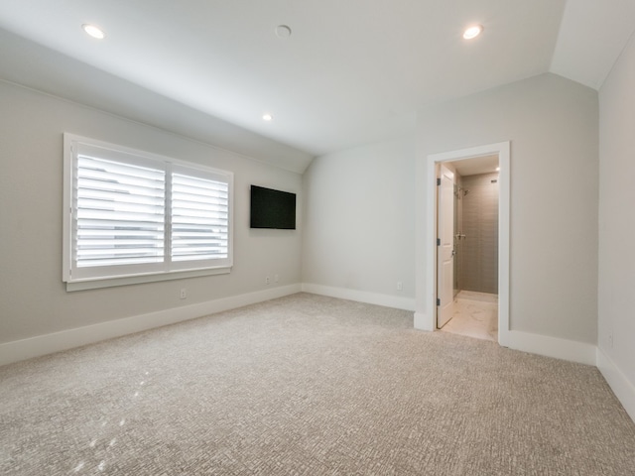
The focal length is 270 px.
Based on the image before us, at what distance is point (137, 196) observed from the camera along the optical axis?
3266 mm

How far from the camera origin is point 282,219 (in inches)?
205

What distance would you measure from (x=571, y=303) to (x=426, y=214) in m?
1.65

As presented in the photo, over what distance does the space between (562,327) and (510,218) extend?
1.16 metres

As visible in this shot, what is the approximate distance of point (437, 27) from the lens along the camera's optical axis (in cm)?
207

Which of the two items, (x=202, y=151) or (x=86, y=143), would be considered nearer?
(x=86, y=143)

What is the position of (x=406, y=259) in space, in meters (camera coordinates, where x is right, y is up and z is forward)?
(1.45, -0.35, 4.36)

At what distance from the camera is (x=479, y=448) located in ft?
4.83

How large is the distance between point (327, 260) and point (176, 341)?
3.05 m

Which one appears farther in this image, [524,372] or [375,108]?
[375,108]

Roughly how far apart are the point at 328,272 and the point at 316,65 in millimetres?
3640

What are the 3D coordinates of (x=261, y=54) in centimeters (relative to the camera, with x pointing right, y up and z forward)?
(-51, 166, 241)

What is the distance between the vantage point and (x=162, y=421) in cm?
168

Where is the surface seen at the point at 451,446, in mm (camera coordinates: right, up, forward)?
(749, -1164, 1484)

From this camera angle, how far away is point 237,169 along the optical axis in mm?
4469

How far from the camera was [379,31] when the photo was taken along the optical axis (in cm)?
212

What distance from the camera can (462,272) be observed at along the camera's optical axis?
19.1 ft

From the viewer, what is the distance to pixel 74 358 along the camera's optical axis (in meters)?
2.56

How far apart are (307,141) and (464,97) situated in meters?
2.46

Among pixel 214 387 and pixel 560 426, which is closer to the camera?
pixel 560 426

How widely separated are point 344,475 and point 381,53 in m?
3.04

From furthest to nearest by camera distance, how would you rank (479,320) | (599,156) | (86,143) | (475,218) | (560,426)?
(475,218)
(479,320)
(86,143)
(599,156)
(560,426)

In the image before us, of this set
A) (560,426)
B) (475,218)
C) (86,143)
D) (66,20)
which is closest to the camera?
(560,426)
